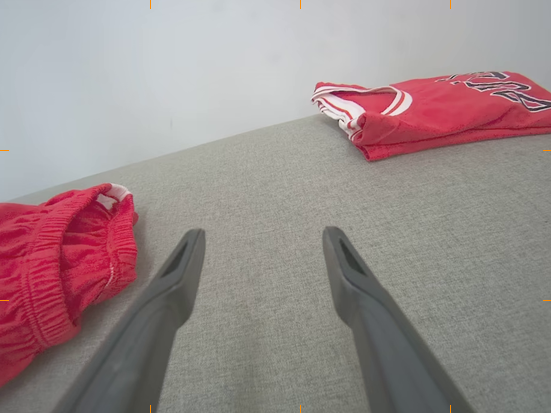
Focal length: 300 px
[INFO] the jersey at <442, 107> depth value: 10 inches
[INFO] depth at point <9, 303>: 6 inches
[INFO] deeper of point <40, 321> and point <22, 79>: point <22, 79>
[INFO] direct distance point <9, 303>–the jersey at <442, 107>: 13 inches
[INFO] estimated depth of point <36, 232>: 7 inches
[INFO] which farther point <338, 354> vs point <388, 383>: point <338, 354>
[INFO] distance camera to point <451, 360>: 5 inches
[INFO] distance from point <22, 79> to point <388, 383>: 27 inches
